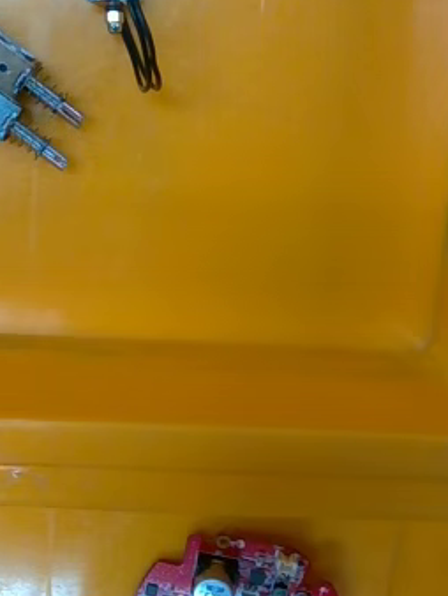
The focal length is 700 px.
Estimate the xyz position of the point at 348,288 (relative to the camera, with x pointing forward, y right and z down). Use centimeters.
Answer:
(26.8, 4.6, -0.3)

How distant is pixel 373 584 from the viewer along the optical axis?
30.0cm

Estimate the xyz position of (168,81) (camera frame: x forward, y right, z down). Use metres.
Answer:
(0.240, -0.019, -0.073)

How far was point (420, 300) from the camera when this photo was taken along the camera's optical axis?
27.3 cm

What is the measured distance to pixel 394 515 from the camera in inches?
8.69

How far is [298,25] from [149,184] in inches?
2.84

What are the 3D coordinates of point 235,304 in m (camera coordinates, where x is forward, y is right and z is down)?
(0.264, 0.004, 0.003)

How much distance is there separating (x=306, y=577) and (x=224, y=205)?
0.517 ft

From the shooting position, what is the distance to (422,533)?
0.914ft

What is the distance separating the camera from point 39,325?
0.835 ft

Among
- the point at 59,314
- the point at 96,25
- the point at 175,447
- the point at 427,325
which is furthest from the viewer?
the point at 427,325

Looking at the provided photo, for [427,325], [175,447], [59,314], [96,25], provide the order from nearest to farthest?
[175,447] < [96,25] < [59,314] < [427,325]

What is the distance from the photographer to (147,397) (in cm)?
22.0

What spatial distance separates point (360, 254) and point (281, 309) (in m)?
0.035

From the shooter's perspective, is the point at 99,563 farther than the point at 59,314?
Yes

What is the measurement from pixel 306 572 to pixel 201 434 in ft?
0.386

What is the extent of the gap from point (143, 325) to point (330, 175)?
0.086 metres

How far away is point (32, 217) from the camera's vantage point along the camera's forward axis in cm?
24.5

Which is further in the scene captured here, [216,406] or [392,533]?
[392,533]

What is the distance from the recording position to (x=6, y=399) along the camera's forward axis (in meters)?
0.208

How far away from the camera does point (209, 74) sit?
0.242 meters

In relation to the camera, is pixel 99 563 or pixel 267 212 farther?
pixel 99 563

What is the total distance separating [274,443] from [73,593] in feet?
0.452
